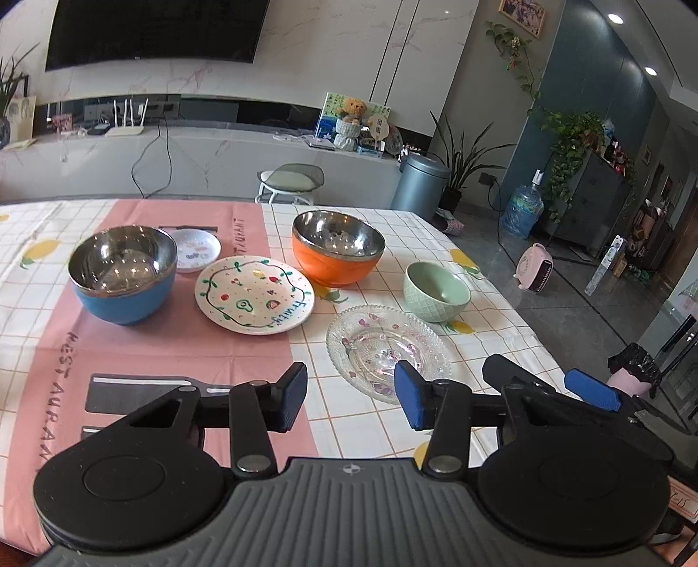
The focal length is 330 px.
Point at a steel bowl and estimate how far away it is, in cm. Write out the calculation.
Pixel: (333, 262)
Edges: (292, 235), (376, 263)
Apparent size = √((376 − 292)² + (263 − 235)²) = 89 px
Actual size ≈ 10.5 cm
Distance from the camera = focal length × actual size / apparent size = 330 × 10.5 / 89 = 38.9 cm
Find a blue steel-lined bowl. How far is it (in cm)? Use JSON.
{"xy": [122, 270], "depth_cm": 28.0}
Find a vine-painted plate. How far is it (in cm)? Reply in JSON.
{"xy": [245, 294], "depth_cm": 36.0}
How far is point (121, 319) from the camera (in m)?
0.251
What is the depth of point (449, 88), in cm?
159.4
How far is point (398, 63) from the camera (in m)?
1.439
